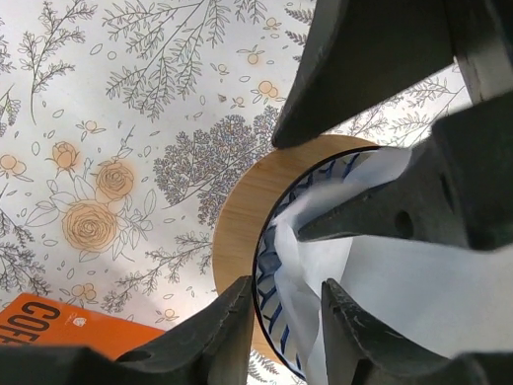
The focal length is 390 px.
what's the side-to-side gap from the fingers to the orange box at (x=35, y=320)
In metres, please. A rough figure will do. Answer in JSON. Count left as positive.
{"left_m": 0.18}
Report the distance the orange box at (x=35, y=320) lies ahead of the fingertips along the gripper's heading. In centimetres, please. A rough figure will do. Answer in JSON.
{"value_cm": 4}
